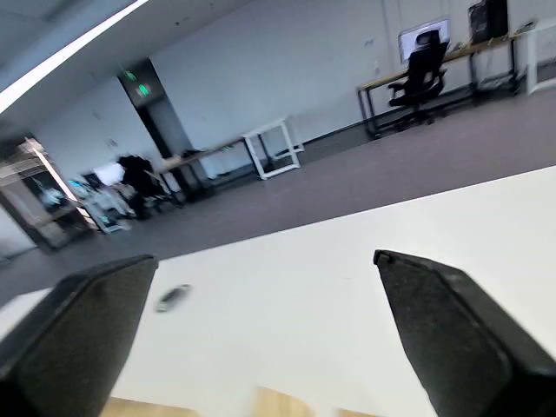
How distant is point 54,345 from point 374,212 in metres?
0.357

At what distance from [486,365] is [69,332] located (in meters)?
0.086

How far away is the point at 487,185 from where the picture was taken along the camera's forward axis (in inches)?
12.24

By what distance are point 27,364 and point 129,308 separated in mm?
34

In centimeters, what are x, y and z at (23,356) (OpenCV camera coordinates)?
(-4.4, 2.2, 4.5)

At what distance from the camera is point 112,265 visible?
7.9 cm

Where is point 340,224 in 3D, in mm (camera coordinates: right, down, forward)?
(89, -5, 356)

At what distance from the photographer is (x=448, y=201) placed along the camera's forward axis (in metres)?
0.312

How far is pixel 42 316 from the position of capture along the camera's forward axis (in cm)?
5.5

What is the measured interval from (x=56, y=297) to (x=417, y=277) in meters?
0.092

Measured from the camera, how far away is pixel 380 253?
0.099 m

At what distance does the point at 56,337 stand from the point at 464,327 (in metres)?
0.086

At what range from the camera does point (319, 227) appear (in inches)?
14.73

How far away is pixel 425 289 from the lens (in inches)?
2.80

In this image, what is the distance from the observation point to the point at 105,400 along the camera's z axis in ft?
0.226

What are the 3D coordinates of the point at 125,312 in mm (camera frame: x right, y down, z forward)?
(-44, 25, 78)

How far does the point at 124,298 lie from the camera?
7.7 centimetres
